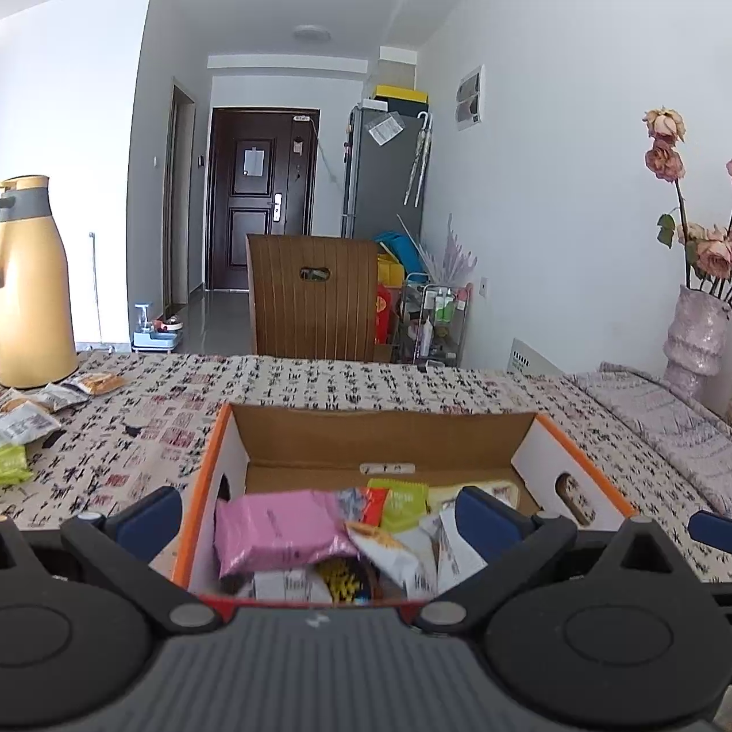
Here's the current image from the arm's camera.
Q1. Is it the yellow thermos jug near (26, 265) or the pink packet near (291, 530) that's farther from the camera?
A1. the yellow thermos jug

Q2. From this photo, how wide is the pink packet near (291, 530) (mm)?
A2. roughly 82 mm

Q3. So how far is the yellow thermos jug near (26, 265) from the pink packet near (291, 530) (mm)?
A3. roughly 514 mm

Q4. Checking: how far is the cardboard box near (258, 450) from my camera right now (mm)?
A4. roughly 414 mm

